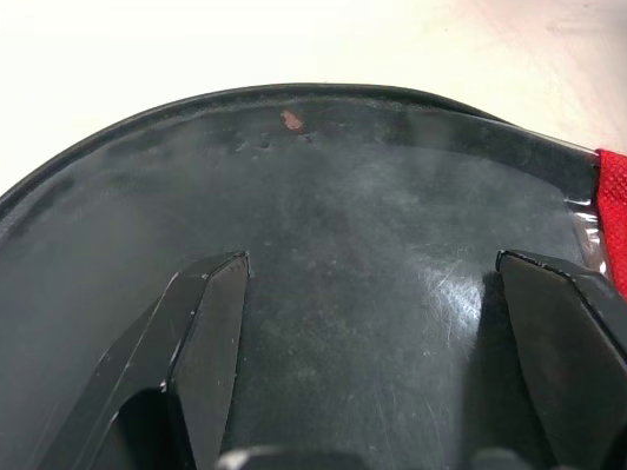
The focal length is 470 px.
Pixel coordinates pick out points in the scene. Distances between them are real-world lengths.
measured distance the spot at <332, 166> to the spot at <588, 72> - 4in
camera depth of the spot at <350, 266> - 4in
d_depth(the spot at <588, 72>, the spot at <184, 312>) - 3in
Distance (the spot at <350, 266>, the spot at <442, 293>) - 1in
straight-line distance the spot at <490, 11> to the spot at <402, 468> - 7in
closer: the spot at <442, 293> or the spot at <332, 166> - the spot at <442, 293>
